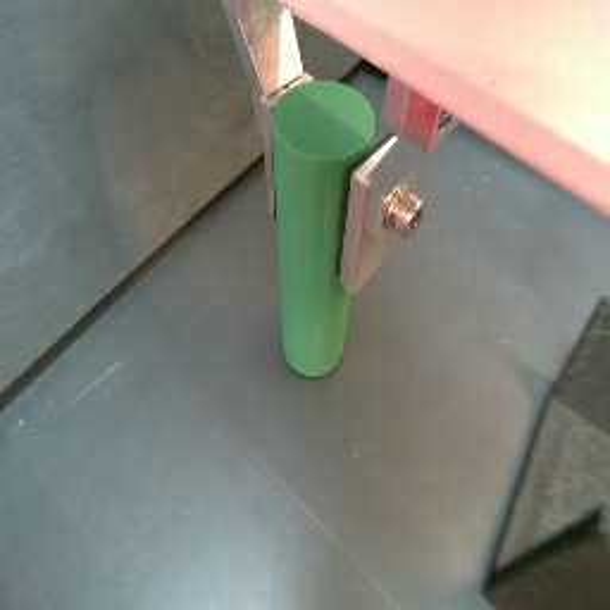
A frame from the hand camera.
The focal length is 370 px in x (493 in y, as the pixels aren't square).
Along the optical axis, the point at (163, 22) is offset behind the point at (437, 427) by 5.0 cm.
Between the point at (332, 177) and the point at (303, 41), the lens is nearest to the point at (332, 177).
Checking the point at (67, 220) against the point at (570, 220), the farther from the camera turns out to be the point at (570, 220).
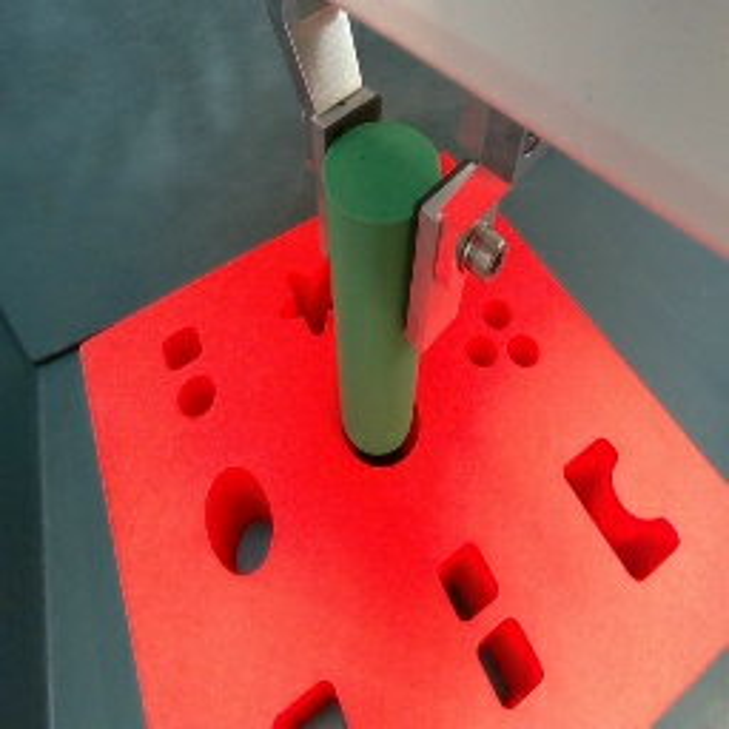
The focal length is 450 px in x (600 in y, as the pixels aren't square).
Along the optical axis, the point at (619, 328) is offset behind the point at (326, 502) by 9.5 cm.
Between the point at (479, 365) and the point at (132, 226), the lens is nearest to the point at (479, 365).
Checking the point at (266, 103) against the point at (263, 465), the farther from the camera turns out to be the point at (266, 103).
